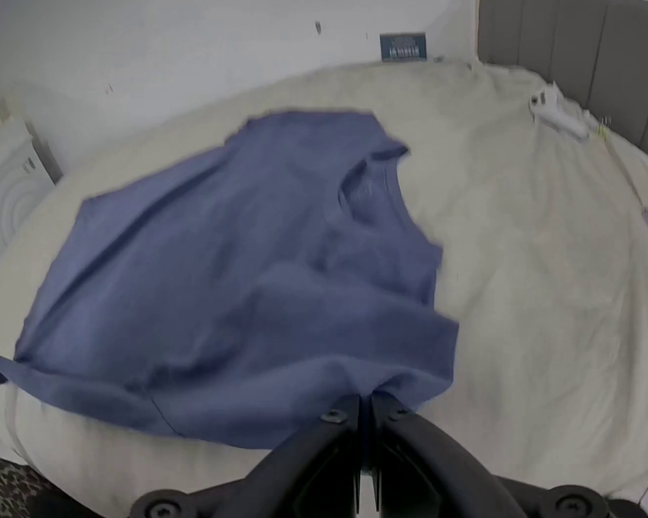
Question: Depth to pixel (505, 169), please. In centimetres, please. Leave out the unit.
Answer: 28.1

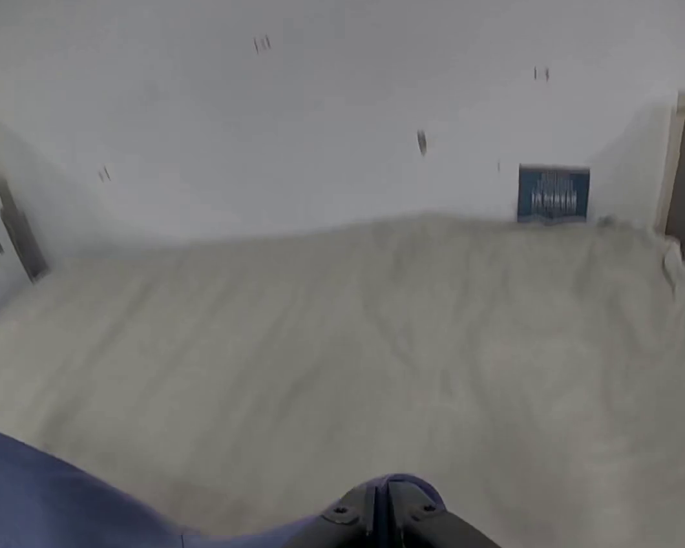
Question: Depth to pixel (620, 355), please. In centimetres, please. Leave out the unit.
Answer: 35.4

